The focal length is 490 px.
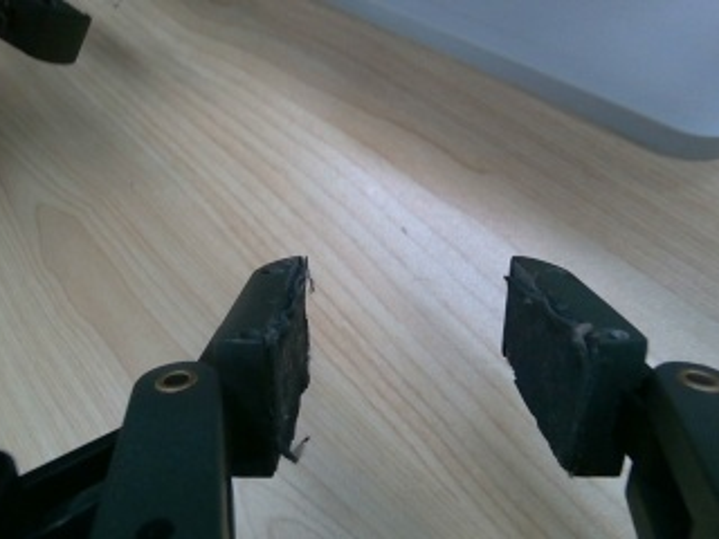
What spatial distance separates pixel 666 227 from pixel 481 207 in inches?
2.19

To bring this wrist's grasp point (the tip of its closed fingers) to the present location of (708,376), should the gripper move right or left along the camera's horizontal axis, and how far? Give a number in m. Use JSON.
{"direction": "right", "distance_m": 0.038}

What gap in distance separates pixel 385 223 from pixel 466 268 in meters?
0.033

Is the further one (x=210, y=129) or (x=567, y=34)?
(x=210, y=129)

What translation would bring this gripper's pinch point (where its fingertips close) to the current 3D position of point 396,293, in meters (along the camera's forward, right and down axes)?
(0.049, 0.002, 0.001)

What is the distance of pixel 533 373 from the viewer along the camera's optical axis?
88 millimetres

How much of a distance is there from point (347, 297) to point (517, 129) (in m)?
0.084

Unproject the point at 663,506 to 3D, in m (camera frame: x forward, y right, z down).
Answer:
(0.063, 0.040, 0.031)

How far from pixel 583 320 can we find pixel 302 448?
0.345 ft

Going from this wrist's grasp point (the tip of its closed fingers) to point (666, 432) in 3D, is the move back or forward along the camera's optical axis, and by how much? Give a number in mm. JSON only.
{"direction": "back", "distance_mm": 51}

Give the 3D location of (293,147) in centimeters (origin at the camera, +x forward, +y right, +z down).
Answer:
(19.5, -2.6, -4.9)

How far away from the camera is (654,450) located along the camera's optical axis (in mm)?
65

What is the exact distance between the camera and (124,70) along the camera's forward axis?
239 millimetres

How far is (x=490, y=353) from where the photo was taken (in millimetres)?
147

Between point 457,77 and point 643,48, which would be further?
point 457,77

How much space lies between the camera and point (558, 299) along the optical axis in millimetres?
81

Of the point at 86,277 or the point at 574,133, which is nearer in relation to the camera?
the point at 574,133

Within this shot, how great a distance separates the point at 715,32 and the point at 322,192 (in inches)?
5.52

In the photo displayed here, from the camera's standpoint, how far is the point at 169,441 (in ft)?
0.193

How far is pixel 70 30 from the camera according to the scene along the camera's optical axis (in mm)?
162

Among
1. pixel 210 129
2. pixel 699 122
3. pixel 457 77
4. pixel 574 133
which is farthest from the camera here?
pixel 210 129

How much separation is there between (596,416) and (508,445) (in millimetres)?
71

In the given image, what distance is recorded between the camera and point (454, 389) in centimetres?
14.6

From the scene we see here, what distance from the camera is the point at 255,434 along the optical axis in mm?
76

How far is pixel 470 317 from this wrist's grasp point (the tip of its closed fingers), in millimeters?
48

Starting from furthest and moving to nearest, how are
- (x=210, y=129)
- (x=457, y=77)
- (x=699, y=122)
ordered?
(x=210, y=129), (x=457, y=77), (x=699, y=122)

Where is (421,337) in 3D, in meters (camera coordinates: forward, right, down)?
(0.154, 0.020, 0.022)
